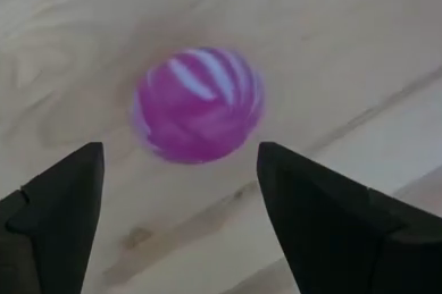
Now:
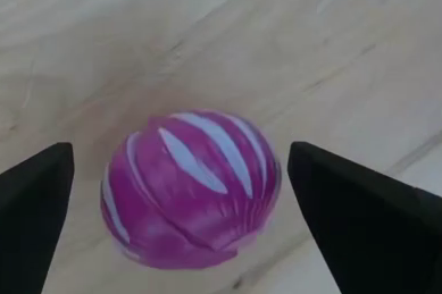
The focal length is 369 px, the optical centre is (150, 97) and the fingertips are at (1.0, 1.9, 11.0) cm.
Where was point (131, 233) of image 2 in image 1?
[152, 128]
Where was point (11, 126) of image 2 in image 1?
[69, 62]
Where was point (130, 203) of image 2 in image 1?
[151, 110]
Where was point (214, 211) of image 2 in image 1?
[209, 113]
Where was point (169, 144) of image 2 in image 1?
[177, 71]
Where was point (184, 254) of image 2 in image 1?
[191, 144]
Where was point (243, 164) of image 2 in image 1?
[229, 82]
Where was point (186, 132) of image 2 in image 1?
[190, 62]
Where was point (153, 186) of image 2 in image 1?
[167, 101]
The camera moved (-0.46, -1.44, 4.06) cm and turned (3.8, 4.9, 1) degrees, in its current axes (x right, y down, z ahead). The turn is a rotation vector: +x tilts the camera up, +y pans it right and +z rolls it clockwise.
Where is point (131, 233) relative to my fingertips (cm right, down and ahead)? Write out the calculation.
Match in image 1: (152, 128)
Lens distortion: small
Corrected for the turn = (152, 128) rotated by (-3.8, -4.9, -1) degrees = (121, 153)
Parallax in y = 153 - 233 = -80 px
Pixels from centre = 153 - 97 = 56 px
Depth = (focal length * move down - pixels from centre * move ahead) / parallax = (369 * (-1.44) - 56 * 4.06) / (-80) = (-531.36 - 227.36) / (-80) = -758.72 / (-80) = 9.5 cm
Right of the camera = (x - centre x) * depth / focal length = (131 - 150) * 9.5 / 369 = -0.5 cm
Down from the camera = (y - centre y) * depth / focal length = (233 - 97) * 9.5 / 369 = 3.5 cm
Offset = (right, down, depth) - fingertips = (-0.5, 3.5, 9.5) - (1.0, 1.9, 11.0) = (-1.5, 1.6, -1.5) cm
Would the fingertips close on that exact spot? yes
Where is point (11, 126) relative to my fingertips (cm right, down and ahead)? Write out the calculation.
Match in image 1: (69, 62)
Lens distortion: small
Corrected for the turn = (69, 62) rotated by (-3.8, -4.9, -1) degrees = (35, 88)
Parallax in y = 88 - 126 = -38 px
Pixels from centre = 88 - 97 = -9 px
Depth = (focal length * move down - pixels from centre * move ahead) / parallax = (369 * (-1.44) - (-9) * 4.06) / (-38) = (-531.36 - (-36.54)) / (-38) = -494.82 / (-38) = 13.0 cm
Right of the camera = (x - centre x) * depth / focal length = (11 - 150) * 13.0 / 369 = -4.9 cm
Down from the camera = (y - centre y) * depth / focal length = (126 - 97) * 13.0 / 369 = 1.0 cm
Offset = (right, down, depth) - fingertips = (-4.9, 1.0, 13.0) - (1.0, 1.9, 11.0) = (-5.9, -0.9, 2.0) cm
Would the fingertips close on that exact spot? no
